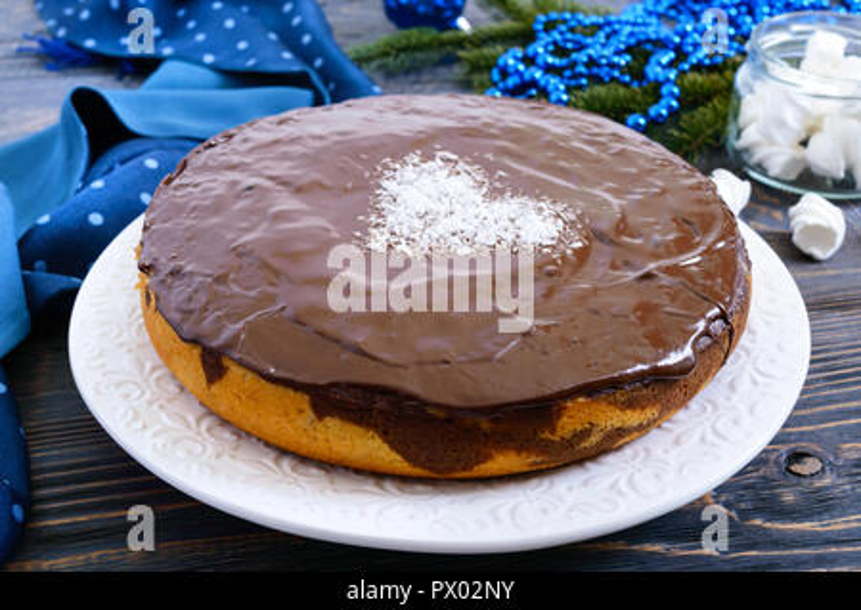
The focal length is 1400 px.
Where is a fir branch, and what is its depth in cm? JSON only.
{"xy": [437, 43], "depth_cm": 86.4}
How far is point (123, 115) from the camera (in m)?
0.713
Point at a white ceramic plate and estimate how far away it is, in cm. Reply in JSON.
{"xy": [431, 505], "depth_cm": 47.7}
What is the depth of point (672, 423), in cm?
51.2
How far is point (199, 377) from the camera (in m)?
0.508
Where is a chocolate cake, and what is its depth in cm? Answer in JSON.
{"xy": [444, 366], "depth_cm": 48.1}
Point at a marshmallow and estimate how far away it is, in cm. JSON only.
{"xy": [817, 226], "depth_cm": 65.7}
